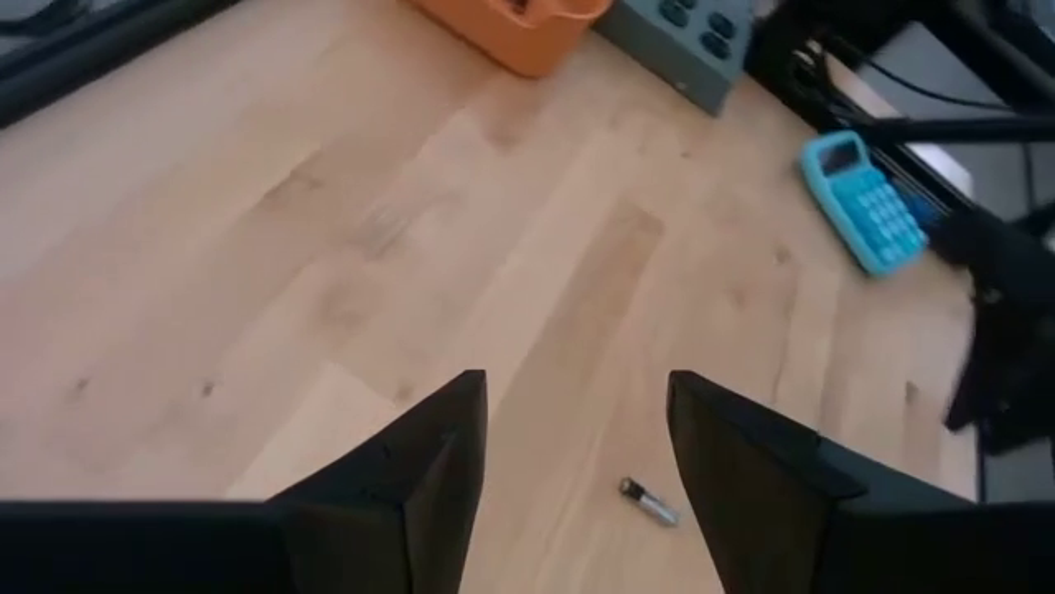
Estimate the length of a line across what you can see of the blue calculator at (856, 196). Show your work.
Actual span ≈ 15.7 cm
Edge pixels: (817, 138), (904, 265)
Span in the image = √((904 − 817)² + (265 − 138)²) = 154 px
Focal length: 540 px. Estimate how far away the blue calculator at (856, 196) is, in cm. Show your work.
Depth = focal length × actual span ÷ span in the image = 540 × 15.7 ÷ 154 = 55.1 cm
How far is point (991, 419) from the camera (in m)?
0.317
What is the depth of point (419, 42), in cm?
41.7
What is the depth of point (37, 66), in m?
0.276
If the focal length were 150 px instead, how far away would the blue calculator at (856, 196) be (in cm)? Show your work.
Depth = focal length × actual span ÷ span in the image = 150 × 15.7 ÷ 154 = 15.3 cm
